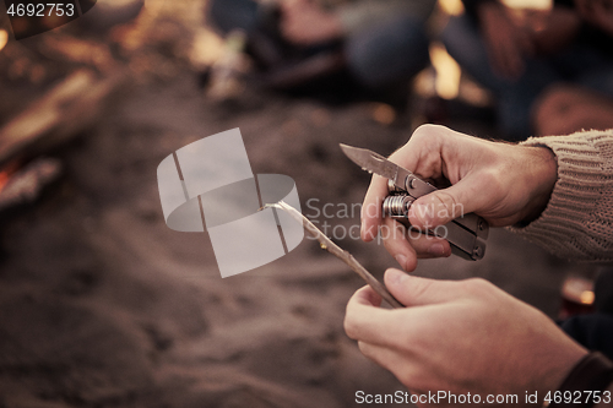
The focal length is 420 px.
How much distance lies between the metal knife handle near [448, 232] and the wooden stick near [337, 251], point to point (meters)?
0.098 m
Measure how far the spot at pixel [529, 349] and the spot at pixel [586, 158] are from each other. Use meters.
0.176 m
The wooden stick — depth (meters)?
0.294 m
